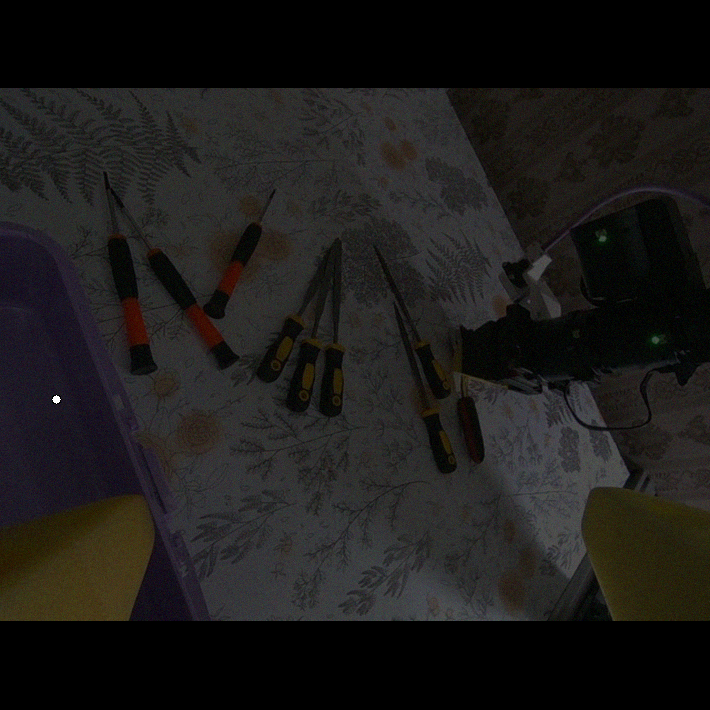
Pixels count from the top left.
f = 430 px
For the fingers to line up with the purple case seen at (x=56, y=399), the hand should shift 7 inches left.
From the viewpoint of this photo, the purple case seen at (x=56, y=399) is 9 inches away.
